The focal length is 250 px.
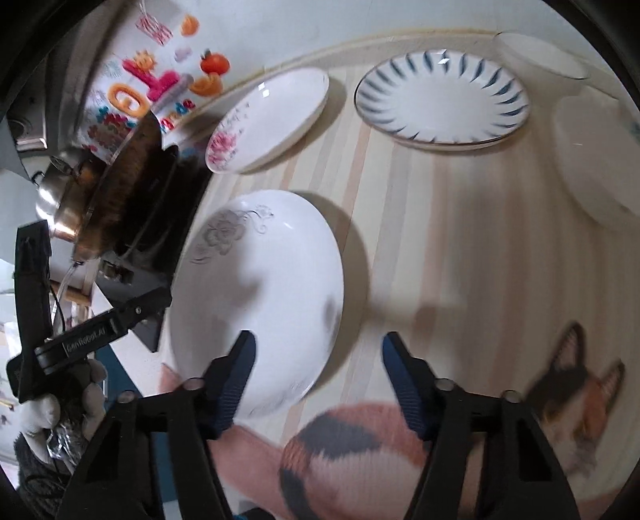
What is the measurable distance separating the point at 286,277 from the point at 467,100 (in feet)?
0.860

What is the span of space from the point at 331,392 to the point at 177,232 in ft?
1.050

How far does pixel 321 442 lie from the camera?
15.7 centimetres

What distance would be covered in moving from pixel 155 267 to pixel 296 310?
293 mm

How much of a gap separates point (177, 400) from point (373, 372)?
0.427 feet

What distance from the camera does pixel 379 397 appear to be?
15.1cm

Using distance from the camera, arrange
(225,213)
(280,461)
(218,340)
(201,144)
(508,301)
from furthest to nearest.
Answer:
(201,144) > (225,213) > (218,340) > (280,461) > (508,301)

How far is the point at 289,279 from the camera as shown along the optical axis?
21.3cm

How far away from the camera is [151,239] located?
0.332 m

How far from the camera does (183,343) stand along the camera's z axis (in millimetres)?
235

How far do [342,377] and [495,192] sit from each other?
18.3 cm

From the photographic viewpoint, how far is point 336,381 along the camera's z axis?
168 mm

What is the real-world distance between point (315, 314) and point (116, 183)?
0.297 metres

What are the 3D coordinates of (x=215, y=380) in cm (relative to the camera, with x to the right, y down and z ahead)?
(-3.7, 3.9, 7.6)

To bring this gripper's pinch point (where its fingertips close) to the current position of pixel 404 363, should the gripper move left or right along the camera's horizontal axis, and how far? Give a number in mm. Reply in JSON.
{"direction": "right", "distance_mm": 32}

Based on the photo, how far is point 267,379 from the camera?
0.640ft

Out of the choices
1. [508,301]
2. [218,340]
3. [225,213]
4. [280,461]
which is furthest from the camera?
[225,213]

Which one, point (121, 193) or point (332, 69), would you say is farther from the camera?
point (332, 69)

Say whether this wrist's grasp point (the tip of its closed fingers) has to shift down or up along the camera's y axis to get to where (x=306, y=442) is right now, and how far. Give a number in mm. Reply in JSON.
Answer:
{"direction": "down", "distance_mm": 99}

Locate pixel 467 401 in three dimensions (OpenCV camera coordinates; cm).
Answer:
(4.9, 4.3, 6.2)

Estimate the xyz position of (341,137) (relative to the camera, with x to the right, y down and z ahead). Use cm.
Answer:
(2.3, -14.2, 23.6)

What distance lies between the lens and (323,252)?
199 millimetres

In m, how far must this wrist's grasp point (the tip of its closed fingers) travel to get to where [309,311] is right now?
0.067

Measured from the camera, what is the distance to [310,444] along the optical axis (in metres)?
0.160

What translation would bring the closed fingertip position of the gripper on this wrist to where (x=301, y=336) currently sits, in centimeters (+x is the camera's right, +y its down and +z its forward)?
(-1.5, 1.6, 6.2)

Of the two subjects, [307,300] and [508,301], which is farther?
[307,300]
